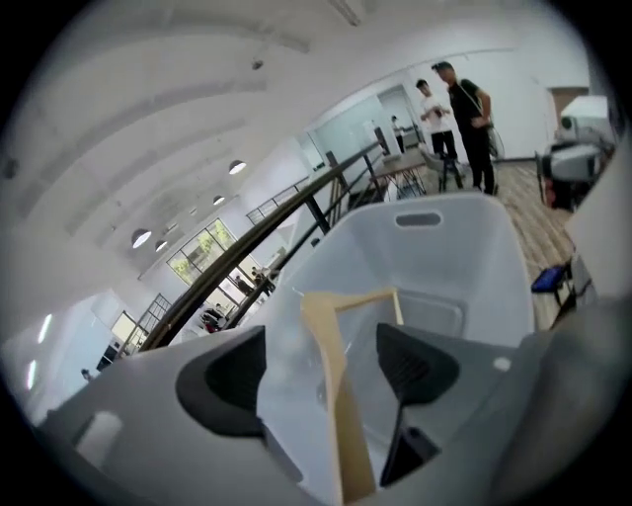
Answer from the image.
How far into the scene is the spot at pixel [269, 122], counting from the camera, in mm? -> 3429
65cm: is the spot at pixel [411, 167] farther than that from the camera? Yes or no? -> Yes.
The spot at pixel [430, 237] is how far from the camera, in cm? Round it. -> 22
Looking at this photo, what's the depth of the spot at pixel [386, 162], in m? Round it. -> 1.73
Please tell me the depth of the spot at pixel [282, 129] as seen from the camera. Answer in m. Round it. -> 3.56
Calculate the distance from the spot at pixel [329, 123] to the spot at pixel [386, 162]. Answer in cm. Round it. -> 408
